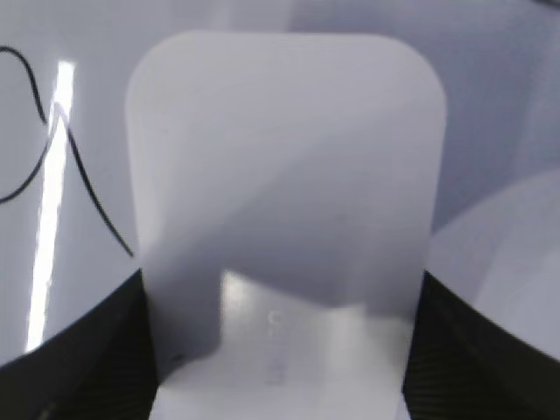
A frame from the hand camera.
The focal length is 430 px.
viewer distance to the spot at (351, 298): 9.2 centimeters
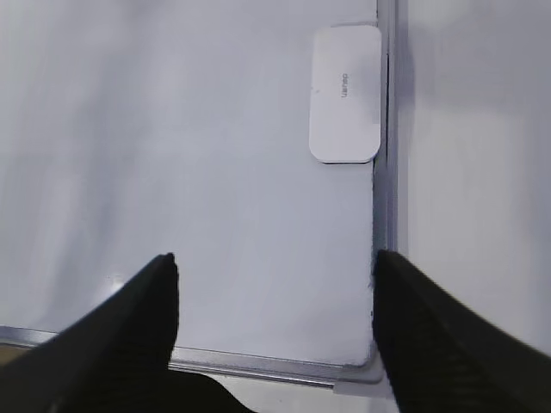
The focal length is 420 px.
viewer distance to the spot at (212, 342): 37.1 centimeters
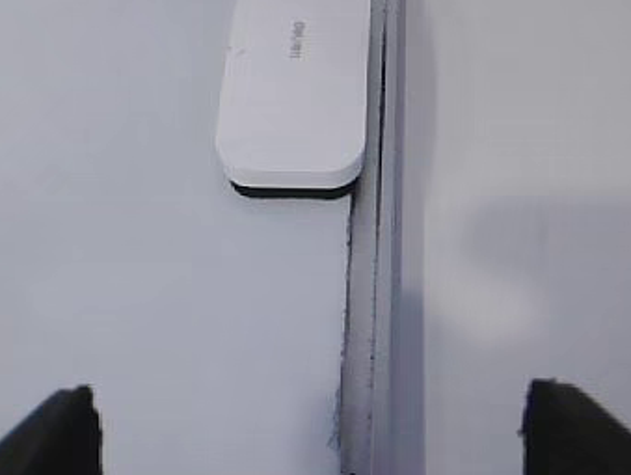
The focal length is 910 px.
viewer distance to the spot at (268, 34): 40.6 centimeters
